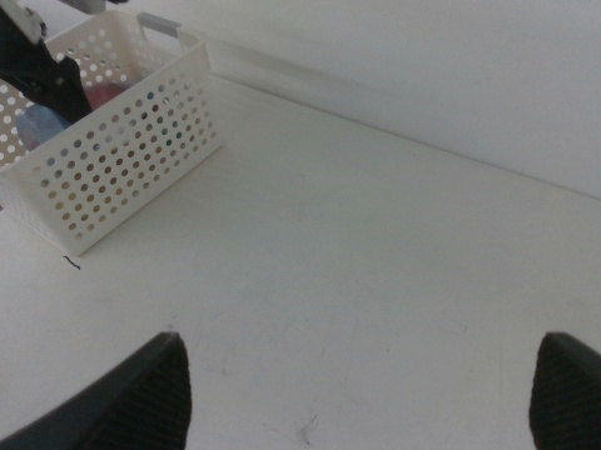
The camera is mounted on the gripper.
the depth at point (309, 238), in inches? Around 24.2 inches.
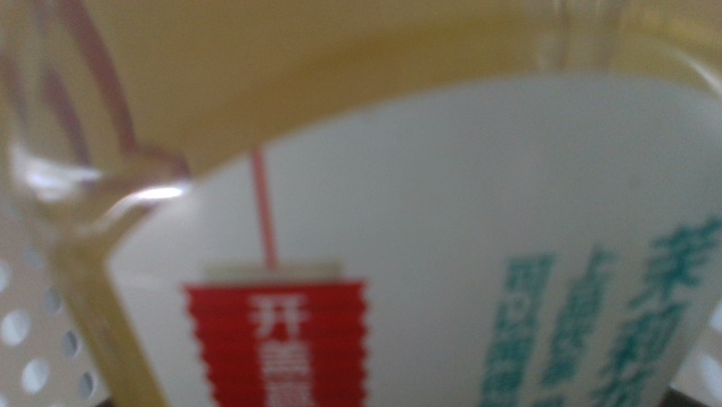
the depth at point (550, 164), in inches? Around 8.9 inches.
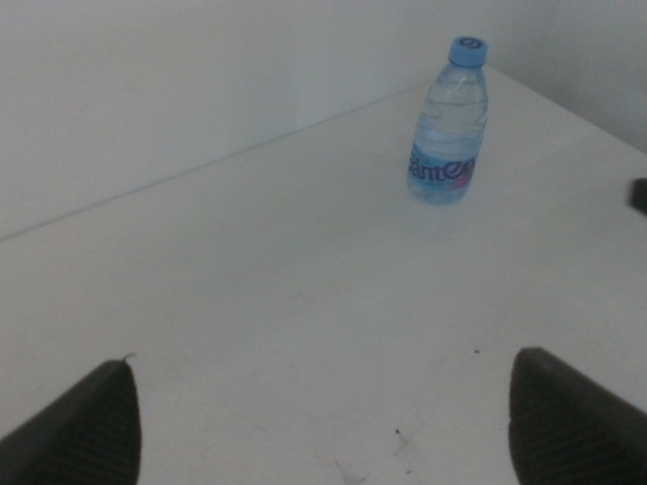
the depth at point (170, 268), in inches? Around 22.3 inches.
